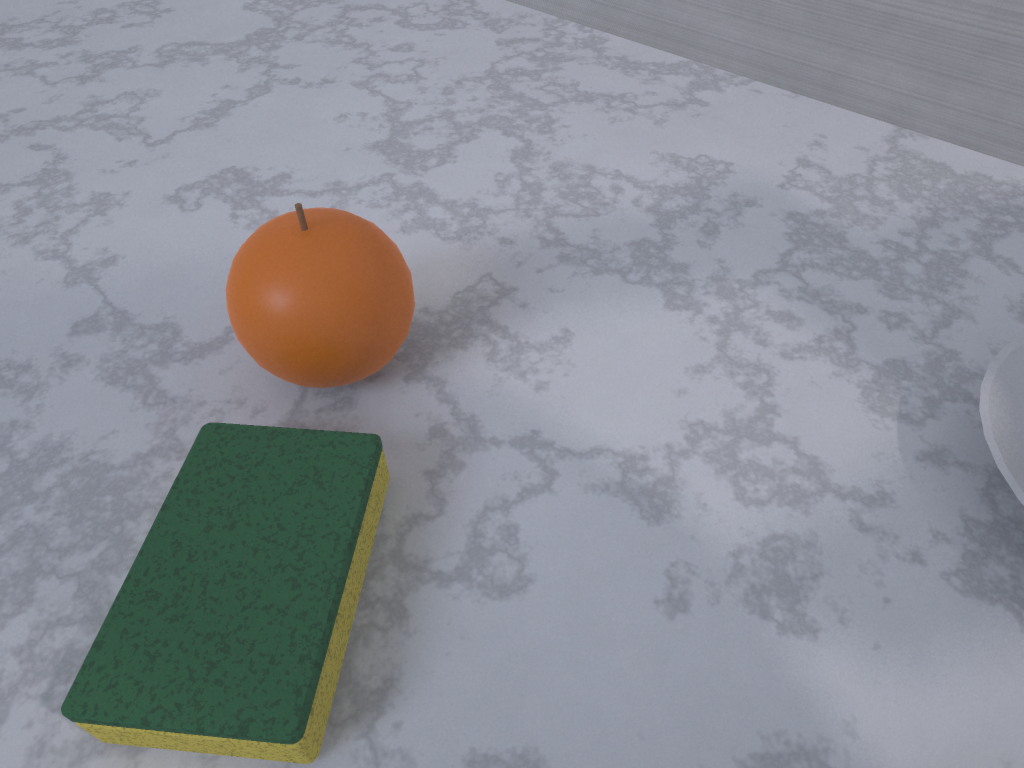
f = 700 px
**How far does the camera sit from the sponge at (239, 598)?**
20.5 cm.

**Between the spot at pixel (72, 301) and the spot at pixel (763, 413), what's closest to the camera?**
The spot at pixel (763, 413).

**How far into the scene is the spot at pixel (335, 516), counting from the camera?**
22.4 cm.

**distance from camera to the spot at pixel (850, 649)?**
21.9 cm.

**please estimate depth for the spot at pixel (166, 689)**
18.8 cm.

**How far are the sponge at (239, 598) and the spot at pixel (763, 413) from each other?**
20.4 cm.

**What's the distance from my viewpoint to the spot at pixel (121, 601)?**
20.5 cm.

